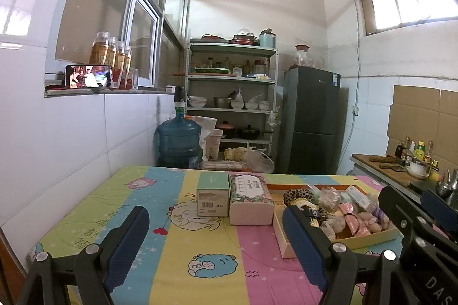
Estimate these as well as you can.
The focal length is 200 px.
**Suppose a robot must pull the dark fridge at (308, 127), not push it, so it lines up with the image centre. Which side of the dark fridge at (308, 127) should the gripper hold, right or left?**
Left.

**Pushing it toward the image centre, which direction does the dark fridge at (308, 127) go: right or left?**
Left.

